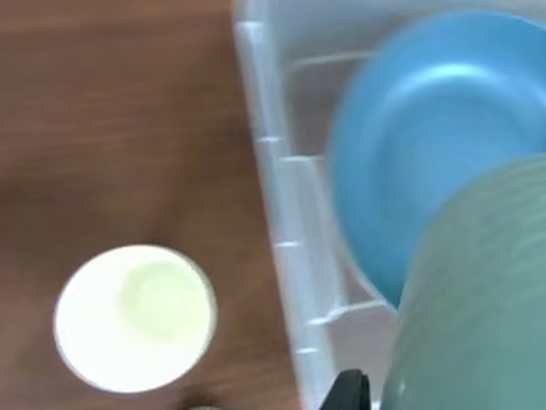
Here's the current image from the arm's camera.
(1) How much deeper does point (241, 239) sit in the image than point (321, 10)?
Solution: 7.5cm
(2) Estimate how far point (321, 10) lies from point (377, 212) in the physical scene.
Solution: 12.7cm
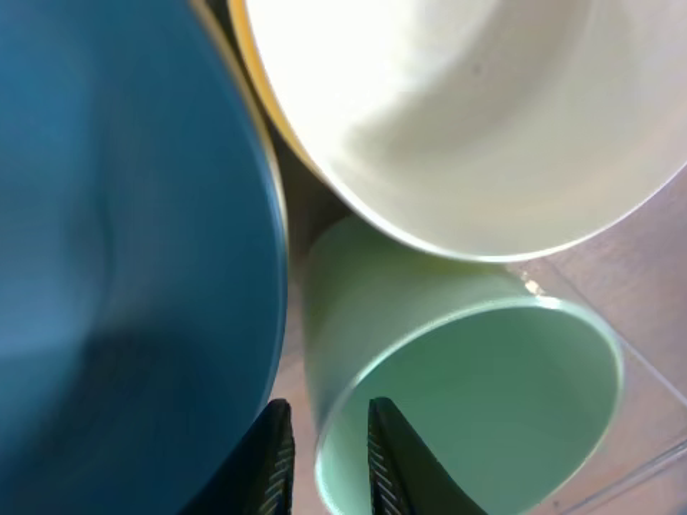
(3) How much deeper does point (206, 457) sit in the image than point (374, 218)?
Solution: 3.3cm
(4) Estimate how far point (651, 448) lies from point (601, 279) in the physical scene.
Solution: 15.7cm
